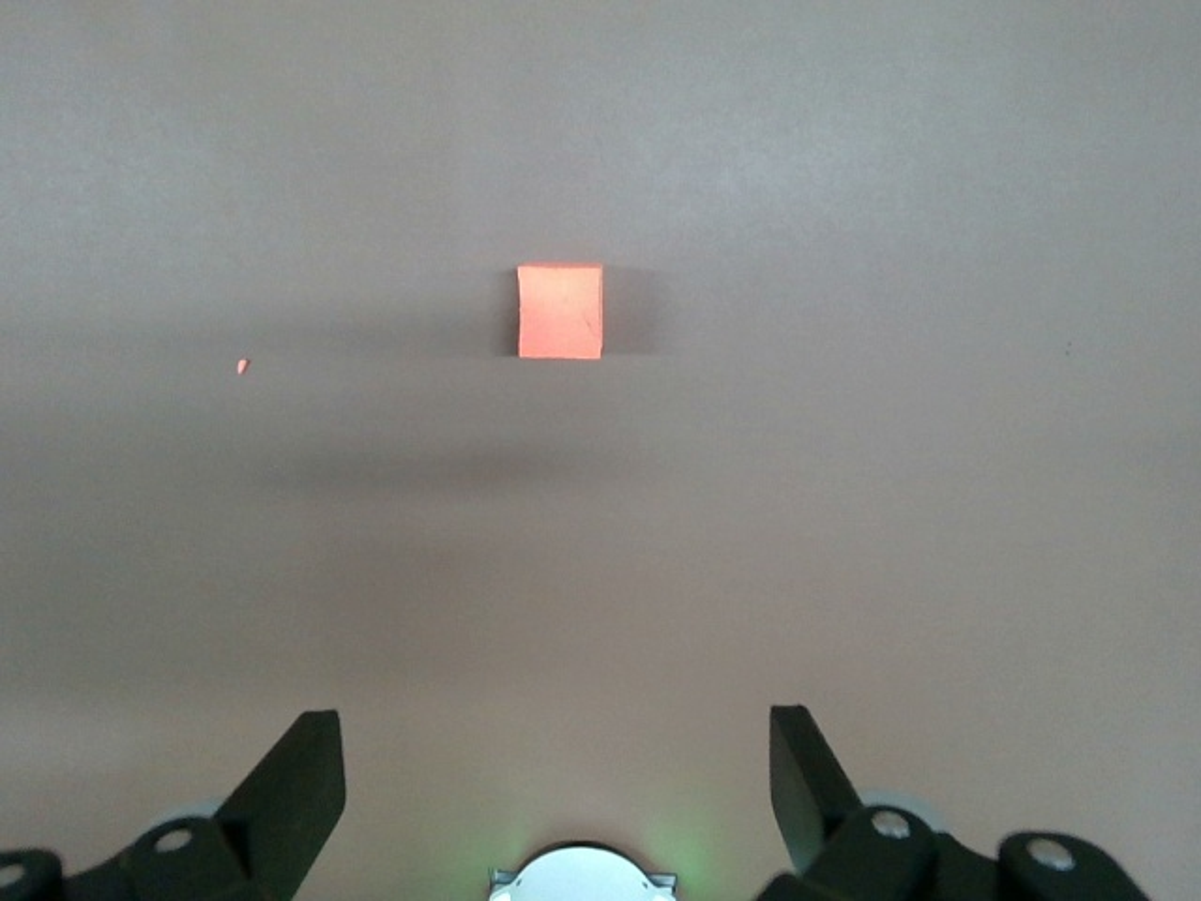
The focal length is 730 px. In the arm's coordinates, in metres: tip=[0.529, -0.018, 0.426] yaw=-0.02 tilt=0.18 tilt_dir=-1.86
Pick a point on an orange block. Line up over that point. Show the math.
Orange block: pixel (560, 291)
Going straight down, the gripper lands at: (611, 373)
Gap right in the image ≈ -0.036 m
Gap up in the image ≈ 0.065 m
Image right, in the arm's axes = (cos(yaw), sin(yaw)) = (cos(-0.02), sin(-0.02)) = (1.000, -0.020)
Image up, in the arm's axes = (-sin(yaw), cos(yaw)) = (0.020, 1.000)
Move = gap right × image right + gap up × image up = -0.036 × (1.000, -0.020) + 0.065 × (0.020, 1.000) = (-0.035, 0.066) m
Goal = tip + move = (0.529, -0.018) + (-0.035, 0.066) = (0.494, 0.048) m
Distance to move = √((-0.035)² + 0.066²) = 0.075 m
Already lined up (within 0.02 m)? 0.075 ≥ 0.02, so no
